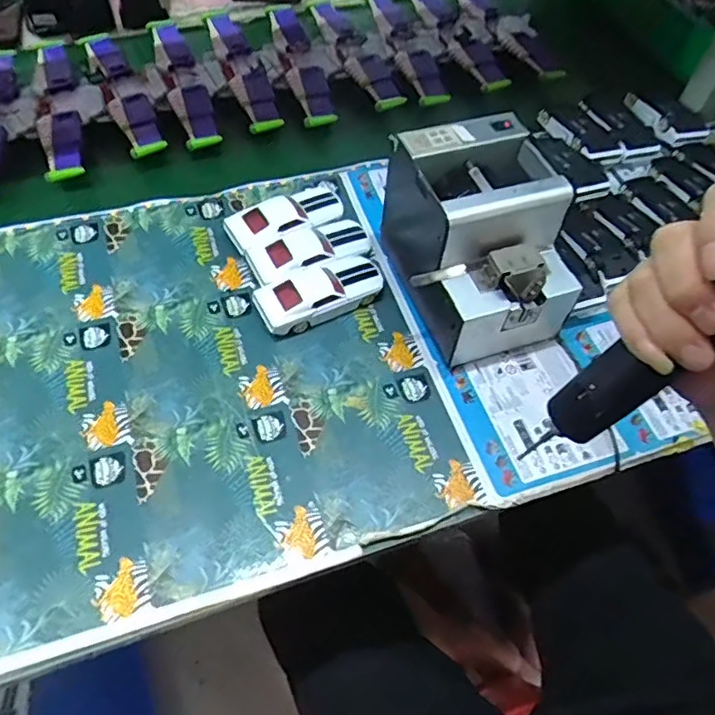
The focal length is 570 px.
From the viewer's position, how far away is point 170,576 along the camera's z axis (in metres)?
0.444

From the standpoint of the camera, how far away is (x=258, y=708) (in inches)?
42.21

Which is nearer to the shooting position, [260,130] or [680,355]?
[680,355]

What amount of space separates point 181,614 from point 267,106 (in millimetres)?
620

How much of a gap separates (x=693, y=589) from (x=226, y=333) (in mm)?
1084

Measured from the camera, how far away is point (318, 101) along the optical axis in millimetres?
785

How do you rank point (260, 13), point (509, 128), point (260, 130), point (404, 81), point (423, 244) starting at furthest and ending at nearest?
point (260, 13)
point (404, 81)
point (260, 130)
point (423, 244)
point (509, 128)

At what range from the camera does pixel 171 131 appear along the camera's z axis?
0.750 m

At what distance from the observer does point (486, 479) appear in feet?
1.630

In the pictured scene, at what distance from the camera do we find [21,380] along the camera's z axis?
1.752 feet

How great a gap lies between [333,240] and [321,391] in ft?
0.590

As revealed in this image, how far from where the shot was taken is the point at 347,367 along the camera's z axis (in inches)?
21.79

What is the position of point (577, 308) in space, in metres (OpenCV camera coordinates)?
(0.221, -0.049, 0.570)

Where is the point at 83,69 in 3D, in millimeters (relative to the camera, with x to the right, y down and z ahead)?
(-376, -396, 781)

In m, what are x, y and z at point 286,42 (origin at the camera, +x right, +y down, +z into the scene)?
(-0.106, -0.469, 0.847)

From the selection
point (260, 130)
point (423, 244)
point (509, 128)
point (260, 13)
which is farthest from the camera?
point (260, 13)

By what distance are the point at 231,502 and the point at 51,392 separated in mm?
205

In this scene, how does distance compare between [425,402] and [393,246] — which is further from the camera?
[393,246]

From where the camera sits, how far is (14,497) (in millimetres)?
474

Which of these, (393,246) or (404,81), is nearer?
(393,246)

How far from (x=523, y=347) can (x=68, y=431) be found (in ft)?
1.433

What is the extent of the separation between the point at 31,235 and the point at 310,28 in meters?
0.539

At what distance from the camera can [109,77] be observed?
2.501ft
